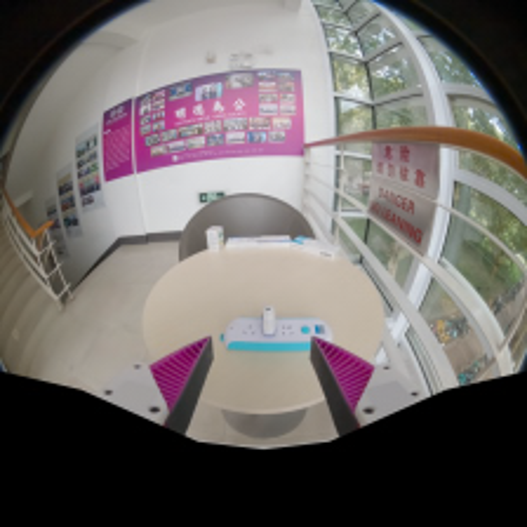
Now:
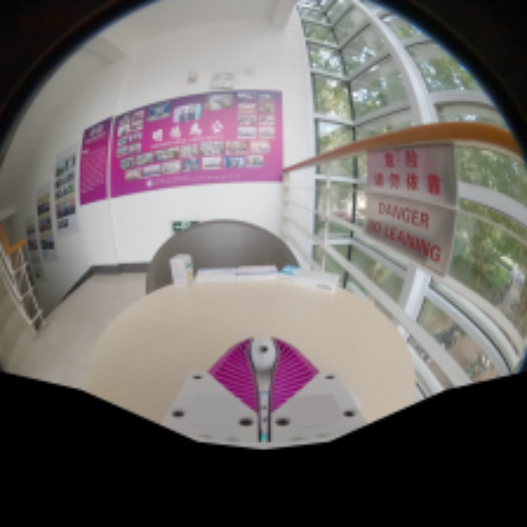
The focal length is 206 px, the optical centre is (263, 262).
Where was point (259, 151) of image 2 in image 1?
[281, 127]
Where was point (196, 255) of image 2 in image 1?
[226, 225]
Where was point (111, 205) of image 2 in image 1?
[137, 180]
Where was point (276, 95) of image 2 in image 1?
[295, 74]
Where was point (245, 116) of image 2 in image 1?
[266, 94]
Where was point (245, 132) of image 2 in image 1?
[267, 109]
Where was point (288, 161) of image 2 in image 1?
[309, 137]
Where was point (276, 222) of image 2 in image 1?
[298, 194]
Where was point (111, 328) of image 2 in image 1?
[161, 283]
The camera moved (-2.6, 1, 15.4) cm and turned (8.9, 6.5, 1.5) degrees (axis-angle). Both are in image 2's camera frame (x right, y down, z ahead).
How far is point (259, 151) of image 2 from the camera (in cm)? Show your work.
Match in image 1: (281, 127)
Lens distortion: too large to triangulate
Estimated depth ~ 205.3 cm
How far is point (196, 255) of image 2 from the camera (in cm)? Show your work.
Match in image 1: (226, 225)
Lens distortion: small
With the camera's turn undone = (226, 225) rotated by (-8.9, -6.5, -1.5) degrees = (201, 258)
Disparity in x = 201 - 196 = 5 px, too small to triangulate
Estimated depth ~ 110.2 cm
